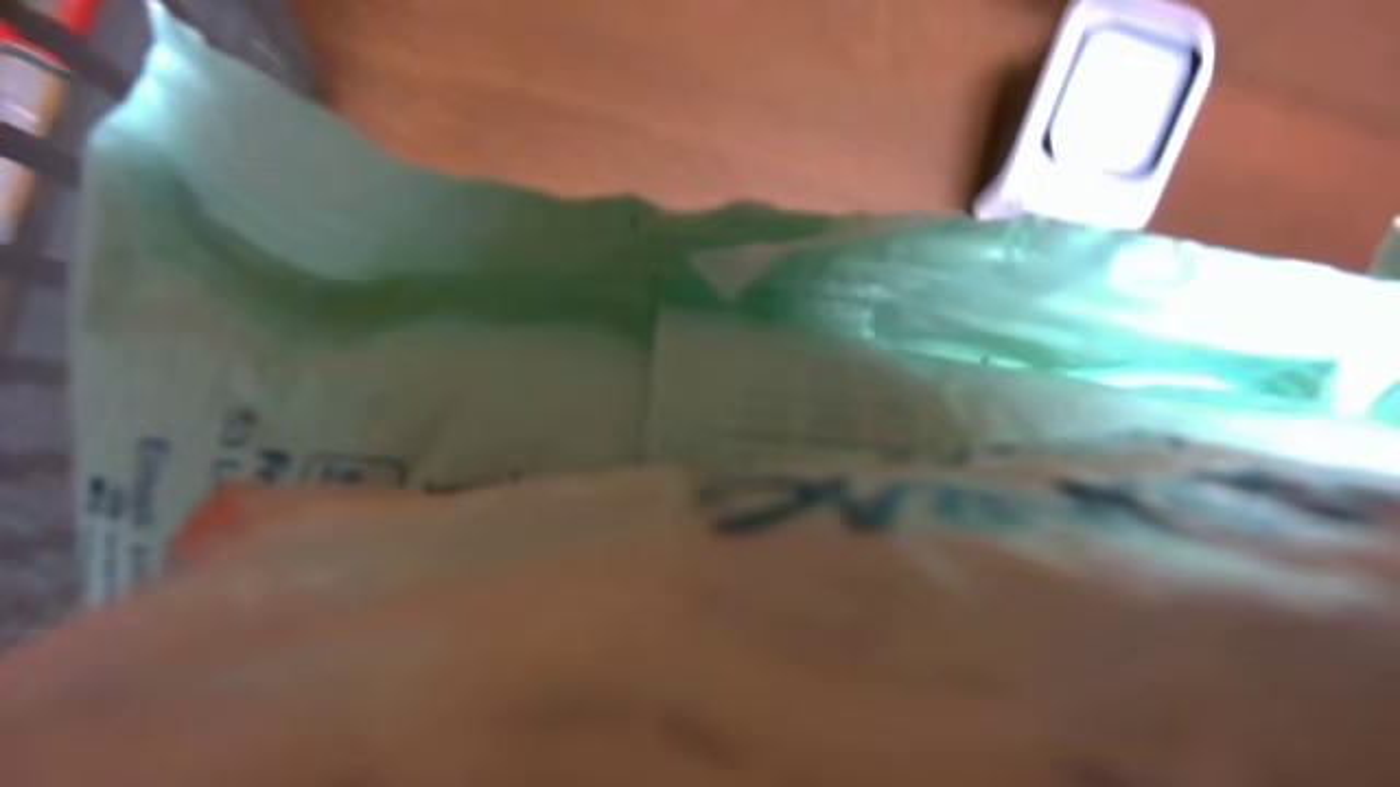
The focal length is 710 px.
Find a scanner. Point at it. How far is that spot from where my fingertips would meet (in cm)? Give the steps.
Where the fingertips would meet: at (696, 647), depth ≈ 9.5 cm
Scanner: at (1123, 103), depth ≈ 39.5 cm
Forward = object depth - fingertip depth = 39.5 - 9.5 = 30.0 cm
Right of the fingertips ≈ 23.7 cm
Down from the fingertips ≈ -19.8 cm
Straight-line distance = √(forward² + right² + down²) = √(30.0² + 23.7² + (-19.8)²) = 43.1 cm
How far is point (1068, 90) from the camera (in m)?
0.393
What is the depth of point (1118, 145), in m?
0.402
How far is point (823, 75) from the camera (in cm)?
46.2
